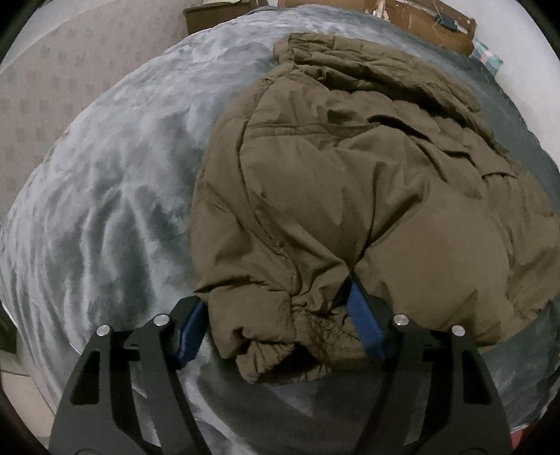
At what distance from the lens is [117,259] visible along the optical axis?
146 mm

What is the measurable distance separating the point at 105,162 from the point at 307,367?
0.294 m

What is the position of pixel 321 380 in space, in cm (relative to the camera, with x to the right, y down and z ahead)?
(2.8, 10.0, 11.3)

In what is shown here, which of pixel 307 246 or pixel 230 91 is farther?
pixel 230 91

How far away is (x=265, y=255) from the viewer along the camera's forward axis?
120 millimetres

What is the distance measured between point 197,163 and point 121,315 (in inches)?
6.10

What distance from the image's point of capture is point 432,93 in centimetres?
21.5

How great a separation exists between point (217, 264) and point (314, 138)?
3.89 inches

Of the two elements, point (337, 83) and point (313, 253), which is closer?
point (313, 253)

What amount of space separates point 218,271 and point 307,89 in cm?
15.8

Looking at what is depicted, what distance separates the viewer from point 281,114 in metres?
0.135

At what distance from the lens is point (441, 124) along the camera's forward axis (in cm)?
23.5

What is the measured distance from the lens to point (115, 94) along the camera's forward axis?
0.298 meters

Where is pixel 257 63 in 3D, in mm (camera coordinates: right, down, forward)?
(-40, -311, 328)

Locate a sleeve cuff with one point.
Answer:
(305,336)

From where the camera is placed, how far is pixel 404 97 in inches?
9.46

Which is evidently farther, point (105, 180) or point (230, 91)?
point (230, 91)

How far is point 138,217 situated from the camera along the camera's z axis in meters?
0.164
